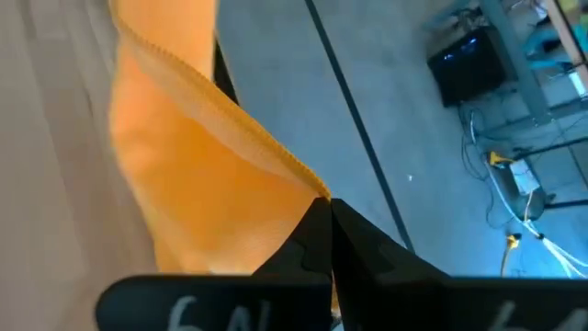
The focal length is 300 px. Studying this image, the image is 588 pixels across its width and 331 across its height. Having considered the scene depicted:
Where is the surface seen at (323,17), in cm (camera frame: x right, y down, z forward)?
(20.7, -102.9, 205.7)

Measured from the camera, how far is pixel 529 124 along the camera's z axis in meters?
2.32

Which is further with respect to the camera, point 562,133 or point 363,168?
point 562,133

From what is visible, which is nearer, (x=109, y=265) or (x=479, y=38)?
(x=109, y=265)

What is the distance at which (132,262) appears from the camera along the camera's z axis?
15.02 inches

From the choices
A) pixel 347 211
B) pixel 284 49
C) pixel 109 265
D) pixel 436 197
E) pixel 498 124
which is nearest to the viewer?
pixel 347 211

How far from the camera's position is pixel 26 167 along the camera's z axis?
34.9 cm

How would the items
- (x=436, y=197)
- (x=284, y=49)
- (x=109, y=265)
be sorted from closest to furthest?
1. (x=109, y=265)
2. (x=284, y=49)
3. (x=436, y=197)

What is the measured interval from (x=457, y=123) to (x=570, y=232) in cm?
169.1

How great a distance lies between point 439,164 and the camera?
7.564ft

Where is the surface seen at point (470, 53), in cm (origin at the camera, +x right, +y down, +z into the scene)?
(139.7, -88.7, 234.0)

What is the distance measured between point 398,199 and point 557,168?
1856 mm

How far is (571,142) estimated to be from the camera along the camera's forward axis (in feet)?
7.67

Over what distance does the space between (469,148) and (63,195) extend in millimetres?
2888

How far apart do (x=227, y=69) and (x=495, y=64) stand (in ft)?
7.87

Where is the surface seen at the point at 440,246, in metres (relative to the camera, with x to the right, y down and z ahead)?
(1.026, 0.564, 2.080)

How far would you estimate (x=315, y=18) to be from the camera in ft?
6.58

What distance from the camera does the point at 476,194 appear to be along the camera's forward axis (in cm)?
245.7

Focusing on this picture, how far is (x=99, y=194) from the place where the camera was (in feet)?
1.25

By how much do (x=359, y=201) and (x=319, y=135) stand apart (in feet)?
1.52

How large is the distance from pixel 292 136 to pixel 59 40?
1292 mm

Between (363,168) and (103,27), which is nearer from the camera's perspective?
(103,27)

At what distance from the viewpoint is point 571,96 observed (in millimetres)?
2306
